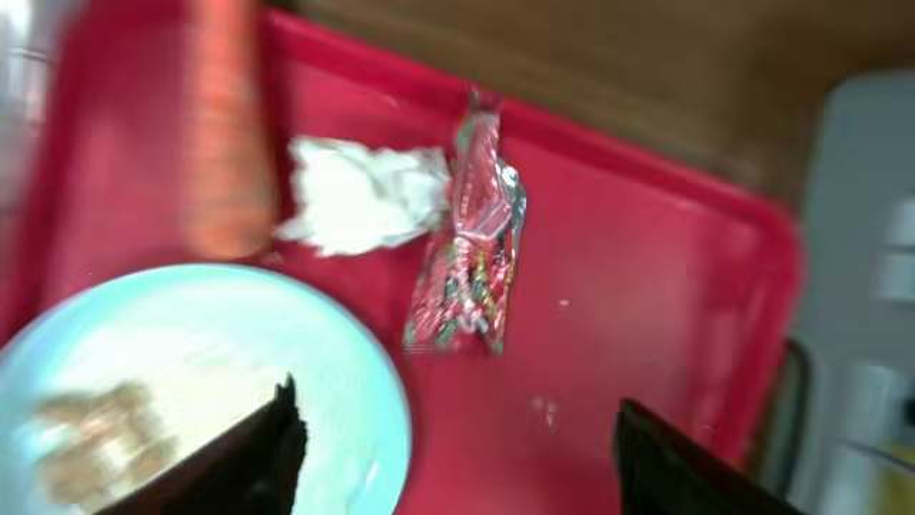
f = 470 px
### What left/right and up/down correction puts the carrot dead ahead of the jaws (cm)? Number only. Count left and down as positive.
(9.3, -3.2)

### What left/right and up/down correction puts the white tissue dead ahead of the jaws (cm)? Number only. Count left and down as positive.
(4.1, -0.8)

### Is the red snack wrapper less than 7 cm away from the gripper tips or not? Yes or no?
no

### How far forward along the gripper's axis does the carrot sit relative to the gripper's fingertips (cm)? Number only.
11.7

